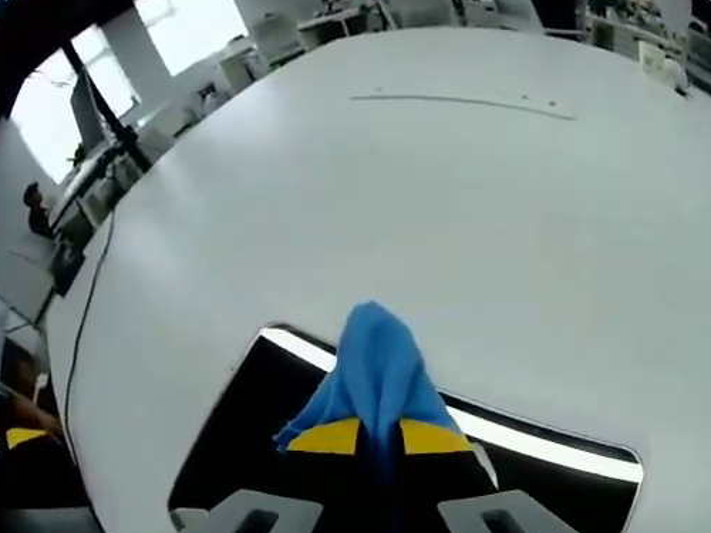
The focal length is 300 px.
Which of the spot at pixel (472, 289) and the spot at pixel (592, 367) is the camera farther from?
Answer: spot at pixel (472, 289)
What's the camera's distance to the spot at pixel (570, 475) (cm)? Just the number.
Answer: 8.0
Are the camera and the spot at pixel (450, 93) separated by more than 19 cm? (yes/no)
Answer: Yes
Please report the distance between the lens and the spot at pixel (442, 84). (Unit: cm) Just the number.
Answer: 34.2
